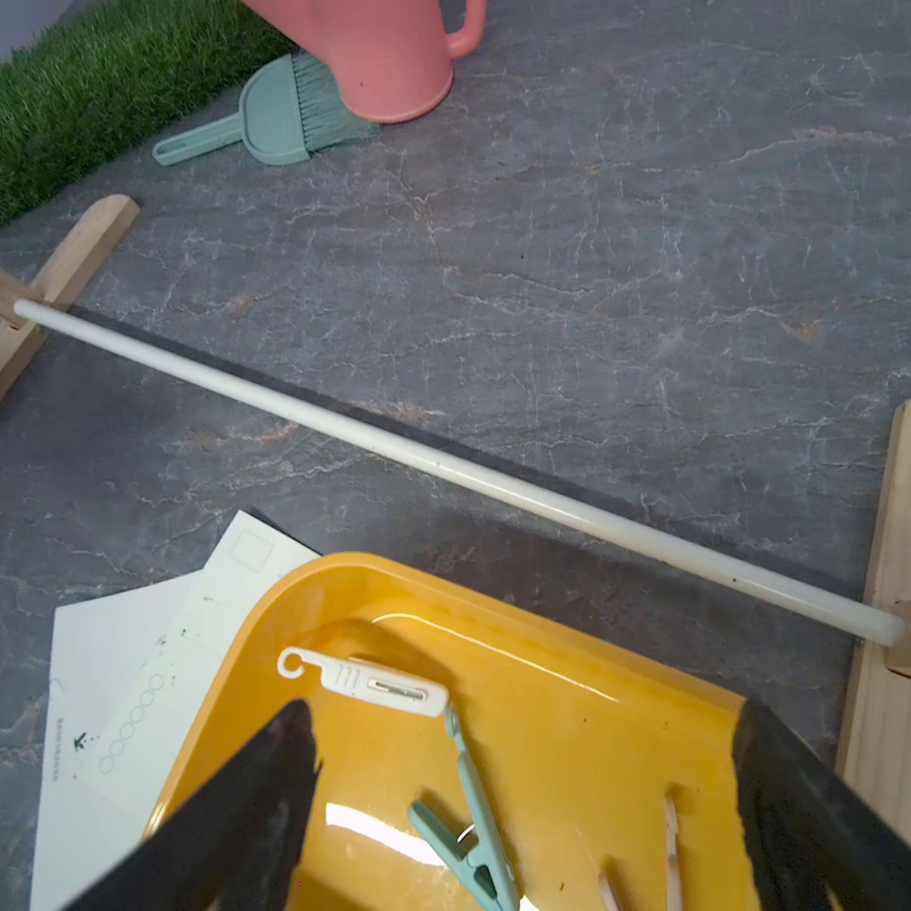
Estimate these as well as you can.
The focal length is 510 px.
Measure the gap from the fingertips to the pink watering can.
A: 42.6 centimeters
B: 89.9 centimeters
A

Exercise: find the lateral displacement from the fingertips to the white rod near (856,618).
A: right by 14.5 centimeters
B: left by 14.5 centimeters
A

Compute the distance along the gripper's forward axis from the finger tips to the white rod.
A: 2.4 centimeters
B: 5.0 centimeters
C: 10.5 centimeters
C

